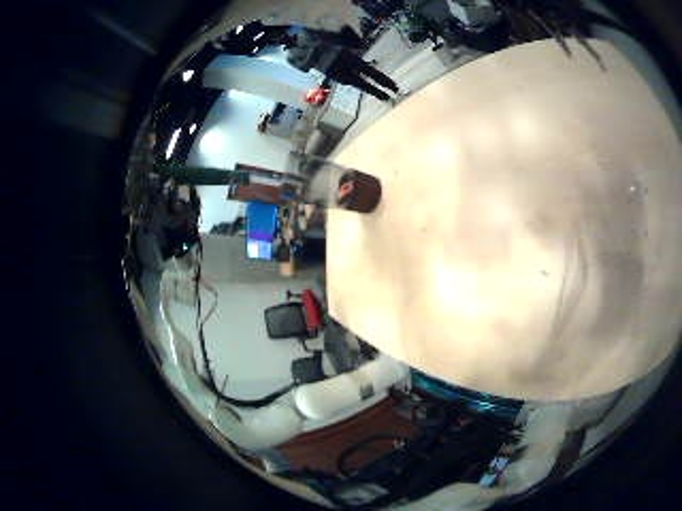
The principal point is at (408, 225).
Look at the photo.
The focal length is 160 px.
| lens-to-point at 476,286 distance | 0.251 m. |
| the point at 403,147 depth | 0.409 m. |
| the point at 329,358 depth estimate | 1.163 m. |
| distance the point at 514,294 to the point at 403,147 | 0.417 m. |
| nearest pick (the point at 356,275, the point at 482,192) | The point at 482,192. |
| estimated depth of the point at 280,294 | 1.817 m. |
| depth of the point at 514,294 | 0.208 m. |
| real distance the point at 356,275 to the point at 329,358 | 1.471 m. |
